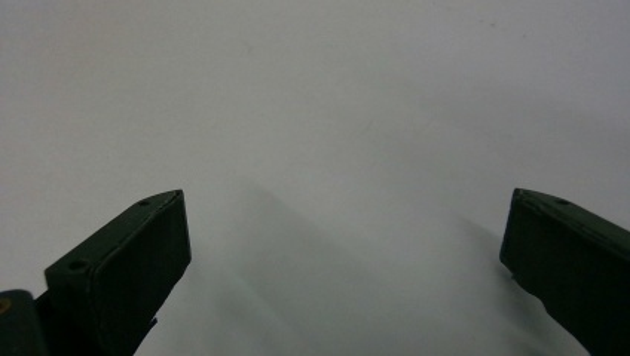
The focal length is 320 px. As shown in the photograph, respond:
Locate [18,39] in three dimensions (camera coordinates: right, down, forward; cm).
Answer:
(-18.4, -8.6, 20.0)

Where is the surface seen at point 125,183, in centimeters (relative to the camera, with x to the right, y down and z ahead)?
(-8.2, 0.2, 13.9)

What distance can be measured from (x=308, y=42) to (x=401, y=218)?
0.339 feet

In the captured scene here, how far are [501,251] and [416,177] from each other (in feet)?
0.123

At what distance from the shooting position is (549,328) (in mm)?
96

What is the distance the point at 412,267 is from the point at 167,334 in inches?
3.37

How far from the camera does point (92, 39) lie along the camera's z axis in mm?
190

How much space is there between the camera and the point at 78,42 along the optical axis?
19.1 cm

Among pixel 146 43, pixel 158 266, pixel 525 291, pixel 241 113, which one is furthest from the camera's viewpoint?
pixel 146 43

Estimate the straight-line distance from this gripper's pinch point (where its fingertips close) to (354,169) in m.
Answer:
0.019

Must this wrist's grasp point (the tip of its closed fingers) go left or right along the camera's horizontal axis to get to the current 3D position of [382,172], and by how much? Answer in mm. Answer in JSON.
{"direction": "right", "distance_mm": 18}

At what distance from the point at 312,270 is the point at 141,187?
3.22 inches

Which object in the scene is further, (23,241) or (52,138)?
(52,138)

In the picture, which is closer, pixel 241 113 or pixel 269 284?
pixel 269 284

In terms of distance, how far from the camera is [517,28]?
152 mm

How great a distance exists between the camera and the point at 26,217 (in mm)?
138

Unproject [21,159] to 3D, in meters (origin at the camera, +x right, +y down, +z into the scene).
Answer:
(-0.140, -0.009, 0.153)

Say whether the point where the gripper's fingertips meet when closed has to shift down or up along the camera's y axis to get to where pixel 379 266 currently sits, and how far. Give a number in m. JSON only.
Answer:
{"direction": "down", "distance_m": 0.024}

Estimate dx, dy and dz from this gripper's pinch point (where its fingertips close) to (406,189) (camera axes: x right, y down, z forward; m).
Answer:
(0.026, -0.002, 0.009)

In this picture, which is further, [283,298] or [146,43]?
[146,43]

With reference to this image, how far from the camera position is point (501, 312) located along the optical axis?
99 mm

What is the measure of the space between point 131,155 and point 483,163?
14.9cm

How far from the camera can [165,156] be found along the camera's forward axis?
14.2 cm

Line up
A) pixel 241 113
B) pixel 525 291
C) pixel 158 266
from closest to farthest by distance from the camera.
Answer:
pixel 158 266, pixel 525 291, pixel 241 113

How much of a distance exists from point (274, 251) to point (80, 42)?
18.0 centimetres

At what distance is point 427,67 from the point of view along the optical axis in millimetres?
147

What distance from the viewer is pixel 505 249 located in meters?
0.101
